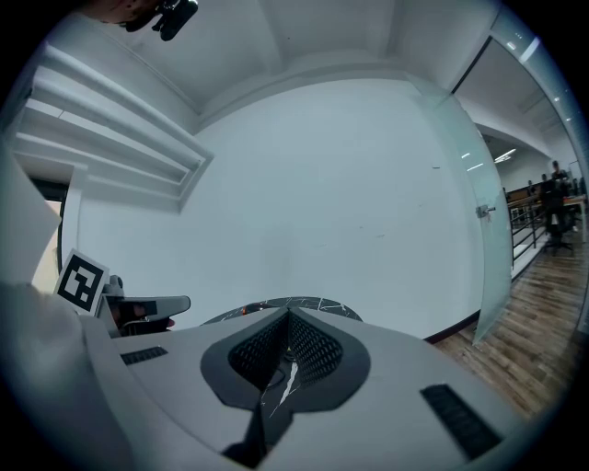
> distance the point at (188, 272) and the point at (210, 277)
(Unit: centimeters) Tell me briefly.
roughly 15.1 cm
> Range to the point at (223, 210)? (Unit: centimeters) Answer in a sentence.
Its depth is about 48.1 cm.
> Distance of the point at (222, 193) relative to the point at (269, 109)? (Unit: centimeters) Tell me briefly.
Around 46.3 cm, point to point.
> Find the real distance, not the image one, between the point at (303, 108) and the point at (223, 210). (Unit: centimeters) Tell me briefly.
Looks like 52.9 cm.
